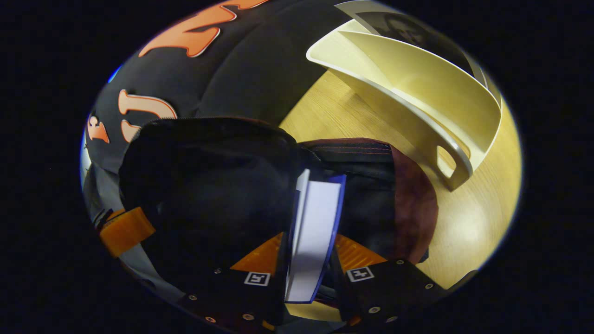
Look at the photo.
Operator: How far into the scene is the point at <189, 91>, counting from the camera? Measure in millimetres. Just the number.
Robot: 278
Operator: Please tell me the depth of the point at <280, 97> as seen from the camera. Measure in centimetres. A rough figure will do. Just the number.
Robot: 45
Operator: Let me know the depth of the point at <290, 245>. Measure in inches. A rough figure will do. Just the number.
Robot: 5
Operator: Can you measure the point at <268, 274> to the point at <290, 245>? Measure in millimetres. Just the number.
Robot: 51
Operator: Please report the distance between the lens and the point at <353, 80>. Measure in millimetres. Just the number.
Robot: 137
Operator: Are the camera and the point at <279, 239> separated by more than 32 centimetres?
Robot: nope
